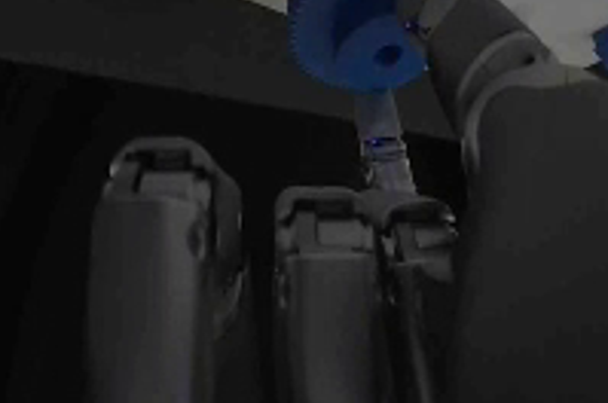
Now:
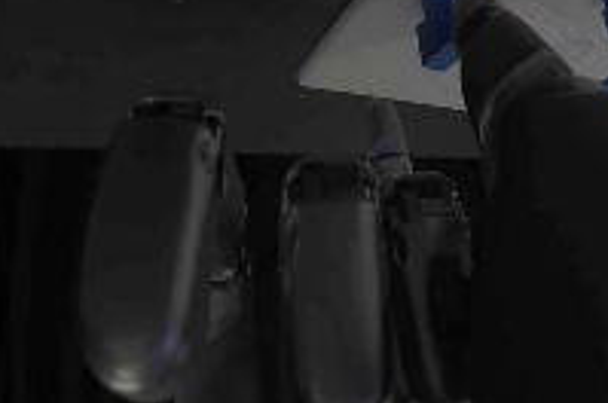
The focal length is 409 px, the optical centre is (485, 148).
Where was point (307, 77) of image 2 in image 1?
out of view
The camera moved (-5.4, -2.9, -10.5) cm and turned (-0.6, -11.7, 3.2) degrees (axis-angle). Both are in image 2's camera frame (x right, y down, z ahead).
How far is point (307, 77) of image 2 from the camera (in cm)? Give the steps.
In image 1: out of view, so can't triangulate
Depth: about 19.8 cm
